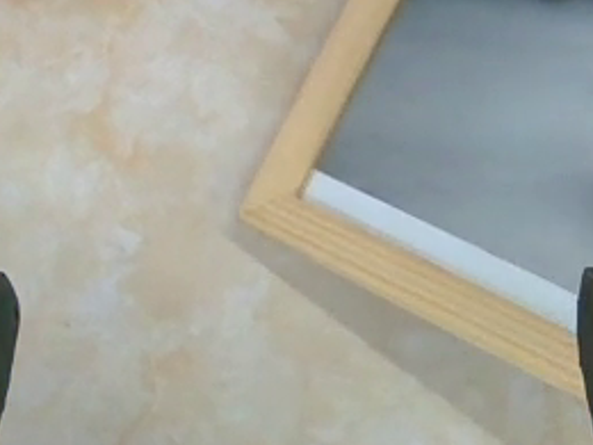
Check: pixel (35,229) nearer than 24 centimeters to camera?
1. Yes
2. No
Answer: 2. No
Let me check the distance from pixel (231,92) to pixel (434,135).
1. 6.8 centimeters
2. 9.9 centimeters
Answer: 2. 9.9 centimeters
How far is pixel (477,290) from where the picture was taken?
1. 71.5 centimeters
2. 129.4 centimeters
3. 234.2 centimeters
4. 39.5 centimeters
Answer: 4. 39.5 centimeters
